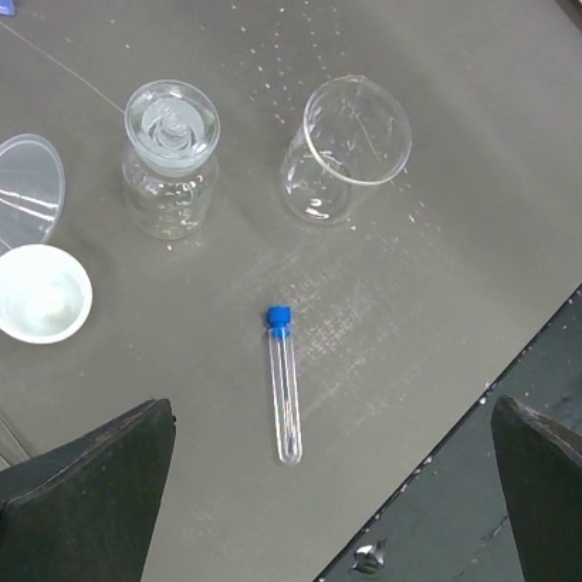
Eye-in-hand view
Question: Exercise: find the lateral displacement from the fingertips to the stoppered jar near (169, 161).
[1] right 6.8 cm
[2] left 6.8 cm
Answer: 2

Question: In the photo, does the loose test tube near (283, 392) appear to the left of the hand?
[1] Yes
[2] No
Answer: 1

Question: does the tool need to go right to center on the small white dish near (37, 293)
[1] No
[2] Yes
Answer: 1

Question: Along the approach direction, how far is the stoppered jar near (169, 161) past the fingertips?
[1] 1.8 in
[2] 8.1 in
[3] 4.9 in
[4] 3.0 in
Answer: 3

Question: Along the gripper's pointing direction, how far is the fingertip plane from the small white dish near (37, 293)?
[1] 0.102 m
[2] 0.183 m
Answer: 1

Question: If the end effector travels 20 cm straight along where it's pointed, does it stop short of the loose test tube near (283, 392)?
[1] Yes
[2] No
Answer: 2

